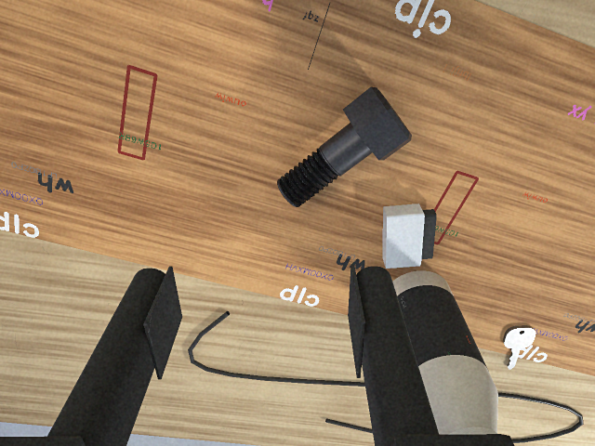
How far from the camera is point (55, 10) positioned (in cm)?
20.3

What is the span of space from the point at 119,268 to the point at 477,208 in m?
0.233

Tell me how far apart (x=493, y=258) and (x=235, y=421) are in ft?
0.836

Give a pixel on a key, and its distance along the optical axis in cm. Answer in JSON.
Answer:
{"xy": [518, 341], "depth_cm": 31.7}

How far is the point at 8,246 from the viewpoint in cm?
27.5

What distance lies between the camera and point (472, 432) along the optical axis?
19.6cm

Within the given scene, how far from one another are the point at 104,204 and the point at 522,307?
290 millimetres

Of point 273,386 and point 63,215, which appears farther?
point 273,386

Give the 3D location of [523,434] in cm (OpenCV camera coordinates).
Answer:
(20.4, 19.1, 38.4)

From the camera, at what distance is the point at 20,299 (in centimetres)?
29.9

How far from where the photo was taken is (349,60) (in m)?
0.215

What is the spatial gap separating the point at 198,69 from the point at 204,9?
2.8 centimetres

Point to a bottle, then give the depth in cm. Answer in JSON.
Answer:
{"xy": [447, 356], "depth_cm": 22.4}

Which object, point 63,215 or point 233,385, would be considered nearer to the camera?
point 63,215

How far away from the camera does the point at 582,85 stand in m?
0.221

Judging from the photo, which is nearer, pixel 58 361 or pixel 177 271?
pixel 177 271

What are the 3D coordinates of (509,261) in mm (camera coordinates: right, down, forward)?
(140, 25, 281)

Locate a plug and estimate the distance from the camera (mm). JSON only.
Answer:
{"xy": [407, 235], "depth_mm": 255}

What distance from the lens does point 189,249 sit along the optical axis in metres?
0.276

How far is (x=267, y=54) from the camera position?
213 millimetres

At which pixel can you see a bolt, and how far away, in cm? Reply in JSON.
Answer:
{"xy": [348, 147], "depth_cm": 21.3}
